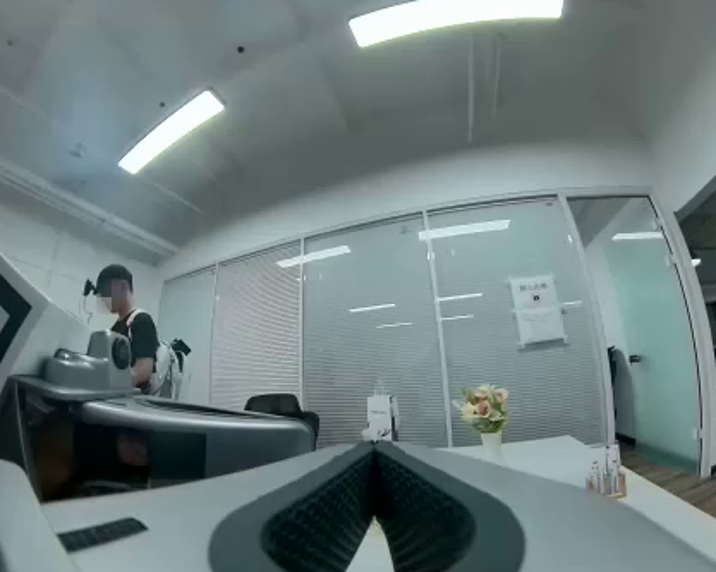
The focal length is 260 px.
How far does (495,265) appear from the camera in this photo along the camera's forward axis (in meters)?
1.775

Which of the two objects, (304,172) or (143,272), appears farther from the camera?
(143,272)

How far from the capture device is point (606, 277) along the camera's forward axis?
2.006m

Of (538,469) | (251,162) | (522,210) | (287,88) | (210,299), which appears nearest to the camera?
(538,469)

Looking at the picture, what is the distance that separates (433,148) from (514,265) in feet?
4.423

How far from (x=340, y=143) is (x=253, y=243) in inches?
55.95

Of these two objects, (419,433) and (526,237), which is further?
(526,237)

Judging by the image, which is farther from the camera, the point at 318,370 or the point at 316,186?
the point at 316,186

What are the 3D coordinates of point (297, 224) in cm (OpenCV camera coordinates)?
(-59.5, -61.8, 255.6)

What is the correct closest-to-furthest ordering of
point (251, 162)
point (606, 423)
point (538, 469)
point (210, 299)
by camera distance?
point (538, 469)
point (606, 423)
point (210, 299)
point (251, 162)

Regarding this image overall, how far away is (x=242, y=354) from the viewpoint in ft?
7.533

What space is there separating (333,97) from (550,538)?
9.873ft

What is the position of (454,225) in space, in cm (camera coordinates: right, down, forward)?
(75.8, -49.2, 198.5)

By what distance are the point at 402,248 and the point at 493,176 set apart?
1024 millimetres

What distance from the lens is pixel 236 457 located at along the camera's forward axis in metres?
0.084

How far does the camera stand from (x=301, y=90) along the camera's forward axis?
2.297 metres

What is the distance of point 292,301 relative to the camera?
226.8 centimetres

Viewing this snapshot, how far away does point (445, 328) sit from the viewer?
1.758 m

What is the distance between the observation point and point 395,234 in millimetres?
2128

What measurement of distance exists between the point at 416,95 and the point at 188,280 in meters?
3.290

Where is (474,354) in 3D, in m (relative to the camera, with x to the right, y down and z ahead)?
(0.805, 0.462, 1.636)

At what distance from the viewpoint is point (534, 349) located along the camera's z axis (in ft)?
4.935

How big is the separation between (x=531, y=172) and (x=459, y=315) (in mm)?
1418
